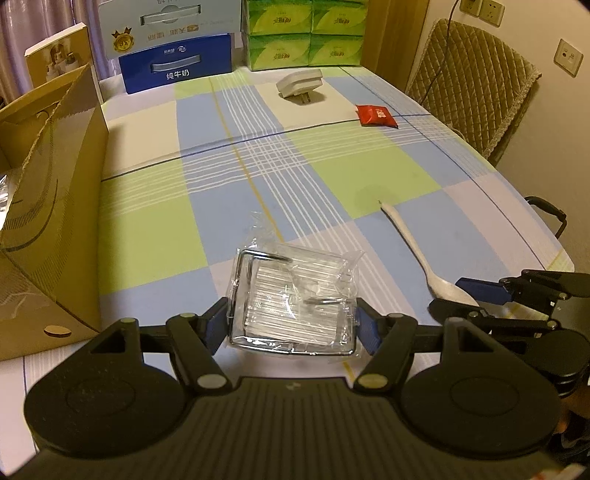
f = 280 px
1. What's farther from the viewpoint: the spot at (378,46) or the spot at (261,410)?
spot at (378,46)
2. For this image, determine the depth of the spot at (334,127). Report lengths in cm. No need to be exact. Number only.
38
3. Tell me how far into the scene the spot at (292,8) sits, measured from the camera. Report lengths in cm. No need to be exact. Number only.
41
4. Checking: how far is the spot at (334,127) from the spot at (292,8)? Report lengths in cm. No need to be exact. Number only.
30
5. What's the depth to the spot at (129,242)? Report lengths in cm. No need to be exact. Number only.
24
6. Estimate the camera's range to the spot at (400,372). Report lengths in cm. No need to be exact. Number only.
6
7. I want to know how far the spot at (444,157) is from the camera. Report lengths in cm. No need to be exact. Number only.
36
